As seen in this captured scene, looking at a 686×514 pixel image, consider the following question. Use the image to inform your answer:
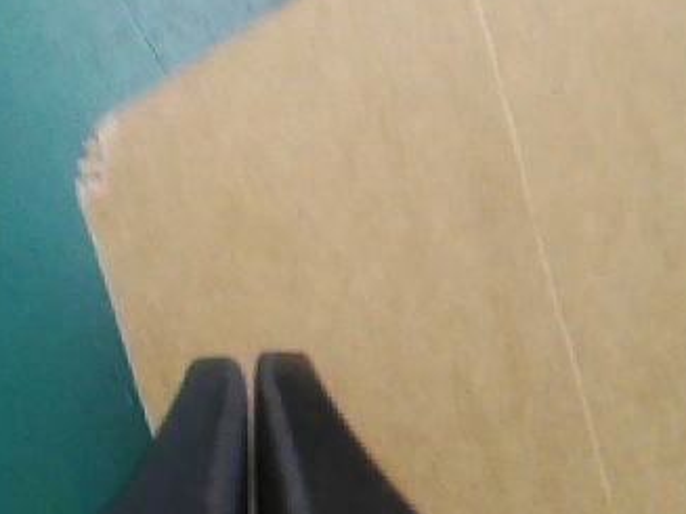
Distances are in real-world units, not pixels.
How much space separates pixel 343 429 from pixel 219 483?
15 mm

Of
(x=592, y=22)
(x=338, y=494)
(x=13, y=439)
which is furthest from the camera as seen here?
(x=13, y=439)

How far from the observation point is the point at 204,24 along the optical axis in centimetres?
31.5

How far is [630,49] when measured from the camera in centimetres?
19.2

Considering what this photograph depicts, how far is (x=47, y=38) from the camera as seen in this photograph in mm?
311

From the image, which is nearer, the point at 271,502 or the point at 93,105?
the point at 271,502

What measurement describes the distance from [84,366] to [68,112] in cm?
7.7

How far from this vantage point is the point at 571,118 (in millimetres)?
192

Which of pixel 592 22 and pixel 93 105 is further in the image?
pixel 93 105

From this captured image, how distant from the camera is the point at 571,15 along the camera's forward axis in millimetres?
190

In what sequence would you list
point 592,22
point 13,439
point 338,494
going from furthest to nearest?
point 13,439
point 592,22
point 338,494

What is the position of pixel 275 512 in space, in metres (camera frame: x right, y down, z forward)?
(-0.006, 0.022, 0.091)

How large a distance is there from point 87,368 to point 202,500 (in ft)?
0.728

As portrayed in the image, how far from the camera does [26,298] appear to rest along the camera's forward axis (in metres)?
0.301

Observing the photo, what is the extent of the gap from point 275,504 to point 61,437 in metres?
0.220

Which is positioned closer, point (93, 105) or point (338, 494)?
point (338, 494)

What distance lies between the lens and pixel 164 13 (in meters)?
0.315

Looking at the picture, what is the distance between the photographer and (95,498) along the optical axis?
0.967 feet

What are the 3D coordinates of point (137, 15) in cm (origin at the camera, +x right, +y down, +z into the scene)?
(-6.4, -7.5, 31.4)

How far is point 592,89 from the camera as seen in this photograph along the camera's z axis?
0.192m

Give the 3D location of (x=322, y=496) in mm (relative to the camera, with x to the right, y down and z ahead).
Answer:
(-2, 19, 88)

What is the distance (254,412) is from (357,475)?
0.059ft

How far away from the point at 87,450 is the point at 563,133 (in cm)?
17.2
